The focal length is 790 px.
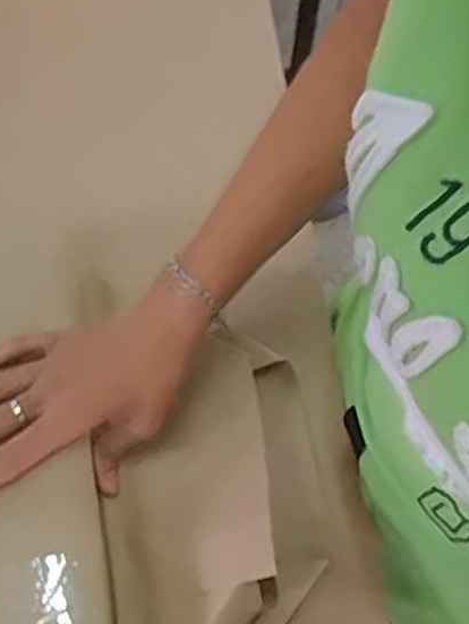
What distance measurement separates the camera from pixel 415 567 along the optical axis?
469 mm

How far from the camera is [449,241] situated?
26.1cm

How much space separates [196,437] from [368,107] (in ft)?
0.87

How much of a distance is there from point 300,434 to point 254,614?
0.12 meters

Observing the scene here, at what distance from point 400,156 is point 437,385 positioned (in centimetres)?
8.0

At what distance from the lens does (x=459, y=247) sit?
0.850ft

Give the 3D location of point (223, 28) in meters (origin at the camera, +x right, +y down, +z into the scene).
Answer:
(-0.011, -0.270, 0.794)

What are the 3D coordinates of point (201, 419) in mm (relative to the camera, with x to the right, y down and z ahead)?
(-21, 69, 492)

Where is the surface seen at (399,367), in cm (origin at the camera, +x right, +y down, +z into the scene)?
(6.3, 2.2, 30.3)

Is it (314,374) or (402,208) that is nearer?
(402,208)

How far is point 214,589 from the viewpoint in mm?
423

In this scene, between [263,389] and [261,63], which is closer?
[263,389]

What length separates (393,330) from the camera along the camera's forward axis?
294 mm

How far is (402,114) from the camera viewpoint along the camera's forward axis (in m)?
0.26

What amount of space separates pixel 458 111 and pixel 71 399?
0.29m

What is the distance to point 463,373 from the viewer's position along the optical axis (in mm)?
261

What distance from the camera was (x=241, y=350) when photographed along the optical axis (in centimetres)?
51.1

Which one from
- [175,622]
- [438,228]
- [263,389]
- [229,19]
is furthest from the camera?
[229,19]

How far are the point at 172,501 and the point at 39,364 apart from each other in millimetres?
115

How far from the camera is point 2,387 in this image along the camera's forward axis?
0.46 metres

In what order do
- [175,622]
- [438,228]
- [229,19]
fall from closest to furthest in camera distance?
[438,228], [175,622], [229,19]

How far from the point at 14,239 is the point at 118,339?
32.3cm
